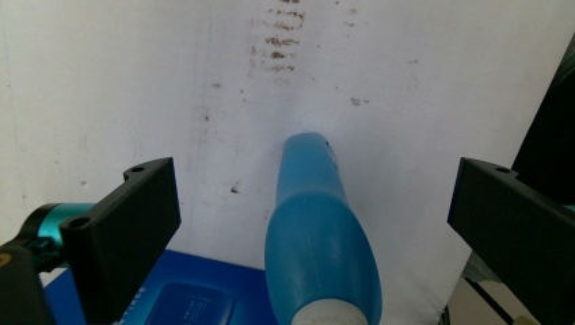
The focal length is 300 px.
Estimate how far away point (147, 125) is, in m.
0.28
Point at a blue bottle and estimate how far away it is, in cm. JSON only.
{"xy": [320, 260], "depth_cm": 12.5}
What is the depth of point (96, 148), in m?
0.29
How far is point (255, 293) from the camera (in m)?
0.29
